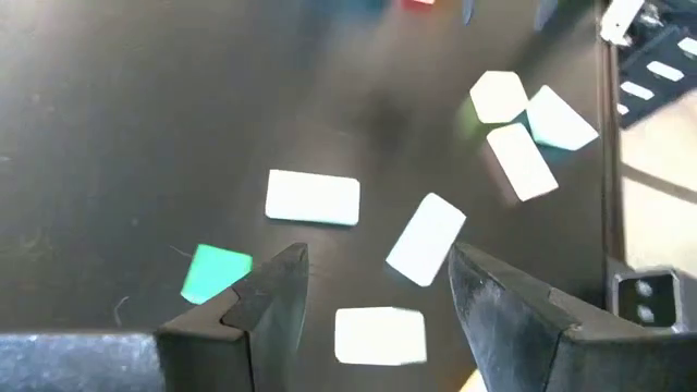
[request] Looking at the image, how far left or right of the fingertips is the green block seen at (216, 273)? Round it.
[reply] left: 8 cm
[request] Measure how far the green block seen at (216, 273) sits above or below the gripper's centerline in the wrist view. Round it.
[reply] down: 5 cm
[request] Does the robot need to move its hand up or down, as its camera sees things, to point at the whitish block seen at (379, 335)?
[reply] down
[request] Suppose you drive the end effector forward by 10 cm. Would you still come up short of the whitish block seen at (379, 335)?
[reply] no
